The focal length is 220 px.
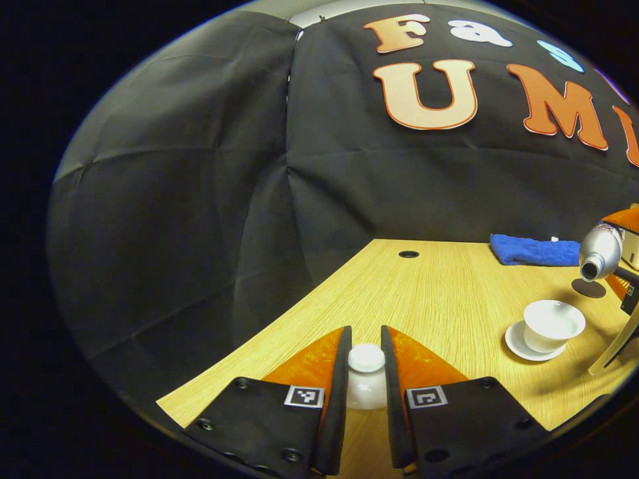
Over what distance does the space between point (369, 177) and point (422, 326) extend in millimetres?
529

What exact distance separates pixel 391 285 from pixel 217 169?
0.505m

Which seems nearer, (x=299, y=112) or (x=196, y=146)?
(x=196, y=146)

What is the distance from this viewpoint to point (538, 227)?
15.36 inches

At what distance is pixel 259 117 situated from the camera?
1.739ft

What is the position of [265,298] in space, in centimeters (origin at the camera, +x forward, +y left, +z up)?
(62.4, 17.4, -20.2)

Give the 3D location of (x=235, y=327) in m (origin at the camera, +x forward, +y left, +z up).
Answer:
(0.527, 0.251, -0.275)

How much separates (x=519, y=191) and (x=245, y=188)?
79.0 centimetres

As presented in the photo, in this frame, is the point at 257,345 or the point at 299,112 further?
the point at 299,112

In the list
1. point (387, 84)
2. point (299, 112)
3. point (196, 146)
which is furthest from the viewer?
point (299, 112)

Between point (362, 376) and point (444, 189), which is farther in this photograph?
point (444, 189)

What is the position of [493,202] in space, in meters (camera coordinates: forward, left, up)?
(0.466, -0.505, 0.131)

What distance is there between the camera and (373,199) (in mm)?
654

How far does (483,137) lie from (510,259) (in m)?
0.402

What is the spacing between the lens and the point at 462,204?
1.729 feet

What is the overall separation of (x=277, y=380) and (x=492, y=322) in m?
0.300

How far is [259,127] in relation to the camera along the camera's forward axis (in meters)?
0.539

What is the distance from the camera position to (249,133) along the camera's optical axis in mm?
518

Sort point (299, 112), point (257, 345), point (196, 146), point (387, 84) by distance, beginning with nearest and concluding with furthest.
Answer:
point (257, 345), point (196, 146), point (387, 84), point (299, 112)

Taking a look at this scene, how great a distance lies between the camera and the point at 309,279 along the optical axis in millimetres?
807

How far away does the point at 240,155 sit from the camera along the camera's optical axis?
51.2 cm

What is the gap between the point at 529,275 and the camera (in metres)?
0.284

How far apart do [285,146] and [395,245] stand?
514mm
